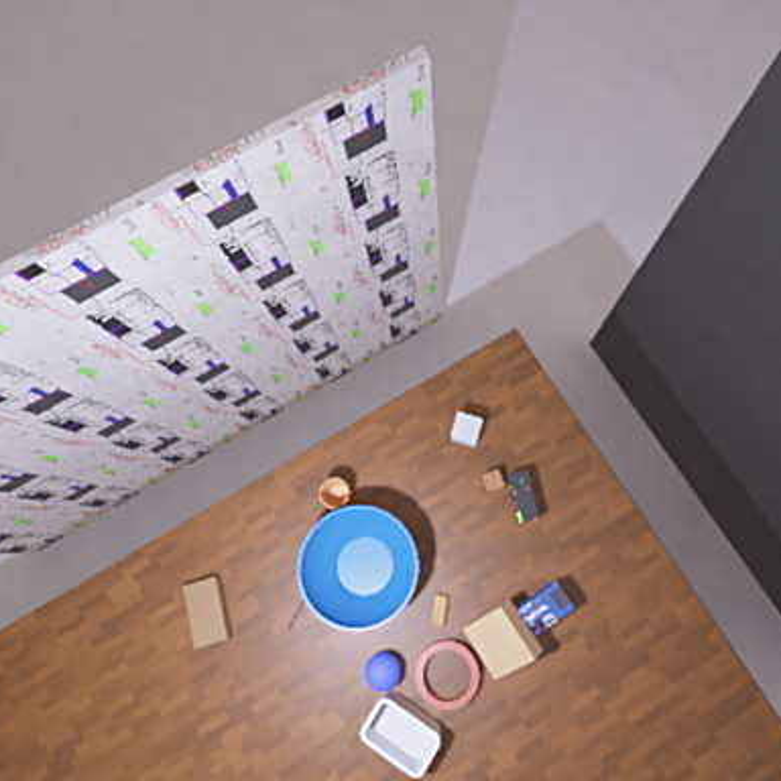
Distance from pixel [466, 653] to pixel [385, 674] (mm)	130 millimetres
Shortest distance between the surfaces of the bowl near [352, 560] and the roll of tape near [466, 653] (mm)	84 millimetres
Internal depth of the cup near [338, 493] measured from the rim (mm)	52 millimetres
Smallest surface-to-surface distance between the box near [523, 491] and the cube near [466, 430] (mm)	74 millimetres
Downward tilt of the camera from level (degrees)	74 degrees
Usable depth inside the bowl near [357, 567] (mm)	79 millimetres
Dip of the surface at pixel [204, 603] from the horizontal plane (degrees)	0 degrees
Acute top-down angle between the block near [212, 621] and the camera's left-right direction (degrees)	74 degrees
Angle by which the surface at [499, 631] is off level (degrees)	38 degrees
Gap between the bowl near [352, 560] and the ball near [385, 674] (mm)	53 millimetres
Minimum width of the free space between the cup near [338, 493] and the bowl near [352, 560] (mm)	13 millimetres
